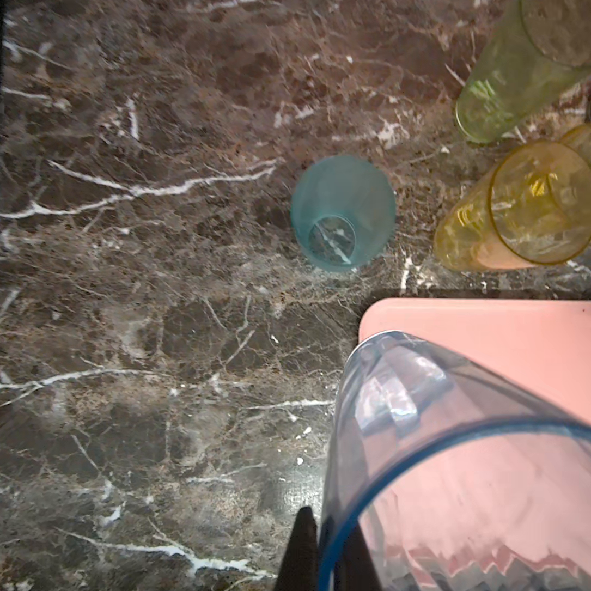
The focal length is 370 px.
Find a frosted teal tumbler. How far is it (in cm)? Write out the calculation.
Location: (343, 202)
Endpoints: (295, 236), (390, 187)
Size in the image = sqrt((390 - 295)**2 + (236 - 187)**2) = 107 px
Real size ~ 8.0 cm
Distance = focal length * real size / size in the image = 370 * 8.0 / 107 = 27.7 cm
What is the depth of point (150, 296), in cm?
37.9
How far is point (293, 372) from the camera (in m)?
0.386
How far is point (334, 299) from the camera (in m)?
0.389
